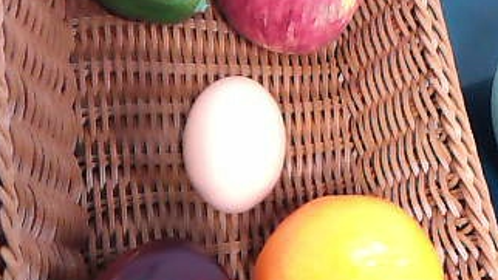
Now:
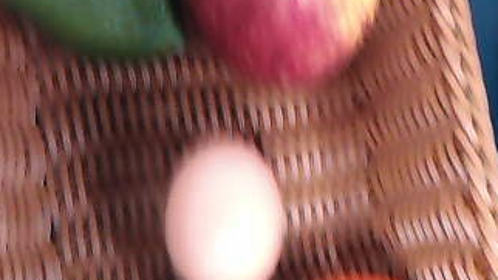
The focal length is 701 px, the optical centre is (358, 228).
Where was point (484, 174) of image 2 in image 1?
[455, 111]
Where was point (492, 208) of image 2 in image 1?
[463, 137]
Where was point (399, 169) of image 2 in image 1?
[379, 125]
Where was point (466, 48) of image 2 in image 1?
[437, 22]
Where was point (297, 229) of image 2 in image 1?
[290, 173]
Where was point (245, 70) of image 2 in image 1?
[259, 25]
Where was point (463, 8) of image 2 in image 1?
out of view
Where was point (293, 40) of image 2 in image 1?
out of view
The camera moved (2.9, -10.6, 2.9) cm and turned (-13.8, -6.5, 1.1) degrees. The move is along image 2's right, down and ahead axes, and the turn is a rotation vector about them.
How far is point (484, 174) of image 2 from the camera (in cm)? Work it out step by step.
Same point in image 1: (455, 111)
Lens distortion: small
Without the rotation = (455, 111) rotated by (13.8, 6.5, -1.1) degrees = (544, -82)
Disparity in y = -82 - 174 = -256 px
Pixels from centre = -82 - 228 = -310 px
Depth = (focal length * move down - pixels from centre * move ahead) / disparity = (701 * (-10.6) - (-310) * 2.9) / (-256) = (-7430.6 - (-899)) / (-256) = -6531.6 / (-256) = 25.5 cm
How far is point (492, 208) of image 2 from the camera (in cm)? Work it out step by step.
Same point in image 1: (463, 137)
Lens distortion: small
Without the rotation = (463, 137) rotated by (13.8, 6.5, -1.1) degrees = (552, -52)
Disparity in y = -52 - 208 = -260 px
Pixels from centre = -52 - 228 = -280 px
Depth = (focal length * move down - pixels from centre * move ahead) / disparity = (701 * (-10.6) - (-280) * 2.9) / (-260) = (-7430.6 - (-812)) / (-260) = -6618.6 / (-260) = 25.5 cm
